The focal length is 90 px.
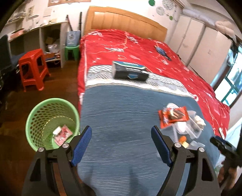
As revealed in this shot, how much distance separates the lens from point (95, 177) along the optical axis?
0.152 meters

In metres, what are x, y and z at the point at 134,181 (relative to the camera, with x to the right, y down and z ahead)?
(0.029, 0.170, 0.145)

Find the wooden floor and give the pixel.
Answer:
[15,105]

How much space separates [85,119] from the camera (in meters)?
0.270

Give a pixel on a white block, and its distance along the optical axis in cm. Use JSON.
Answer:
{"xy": [57, 130], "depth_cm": 44.2}

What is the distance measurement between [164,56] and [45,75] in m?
1.783

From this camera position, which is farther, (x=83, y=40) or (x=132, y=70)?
(x=83, y=40)

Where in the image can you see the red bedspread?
(136,45)

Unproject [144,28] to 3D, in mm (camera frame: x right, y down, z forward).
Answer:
(486, -1529, 1415)

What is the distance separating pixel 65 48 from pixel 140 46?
1248 millimetres

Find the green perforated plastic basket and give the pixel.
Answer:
(35, 114)

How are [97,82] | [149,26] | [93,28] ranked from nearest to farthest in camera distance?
1. [97,82]
2. [93,28]
3. [149,26]

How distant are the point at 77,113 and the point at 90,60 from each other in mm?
354

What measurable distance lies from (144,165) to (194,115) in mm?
295

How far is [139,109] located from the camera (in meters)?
0.303

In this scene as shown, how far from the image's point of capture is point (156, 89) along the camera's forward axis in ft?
1.411

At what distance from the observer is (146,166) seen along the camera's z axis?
176 millimetres

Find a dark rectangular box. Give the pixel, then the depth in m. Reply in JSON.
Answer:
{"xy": [128, 72], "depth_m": 0.400}

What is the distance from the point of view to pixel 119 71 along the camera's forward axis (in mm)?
388

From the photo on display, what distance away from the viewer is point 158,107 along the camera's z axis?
33.6 cm

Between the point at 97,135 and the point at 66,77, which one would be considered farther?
the point at 66,77

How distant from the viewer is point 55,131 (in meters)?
0.436
